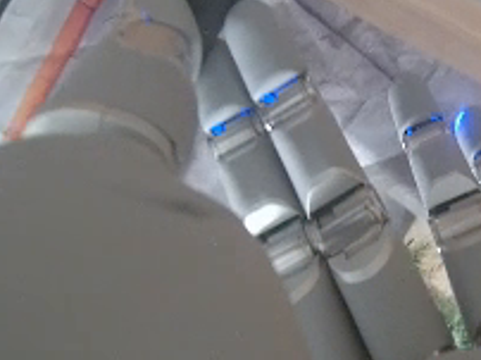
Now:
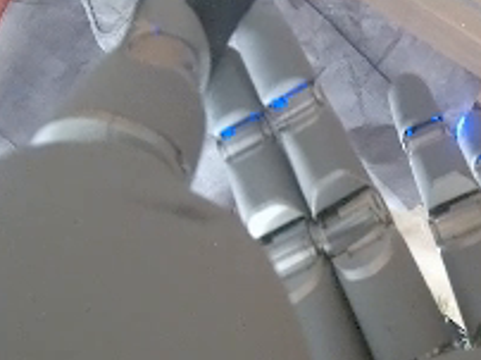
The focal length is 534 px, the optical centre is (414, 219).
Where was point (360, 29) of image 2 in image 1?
[397, 65]
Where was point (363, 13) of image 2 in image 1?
[400, 50]
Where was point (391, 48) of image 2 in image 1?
[427, 80]
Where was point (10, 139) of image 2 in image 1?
hidden
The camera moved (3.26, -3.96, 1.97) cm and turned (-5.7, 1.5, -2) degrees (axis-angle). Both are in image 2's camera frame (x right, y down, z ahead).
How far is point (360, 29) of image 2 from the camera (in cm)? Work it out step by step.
In image 1: (397, 65)
Lens distortion: small, but non-square pixels can throw off triangulation
Estimated depth ~ 63.3 cm
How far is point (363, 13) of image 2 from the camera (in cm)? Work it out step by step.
In image 1: (400, 50)
Lens distortion: small, but non-square pixels can throw off triangulation
Estimated depth ~ 63.0 cm
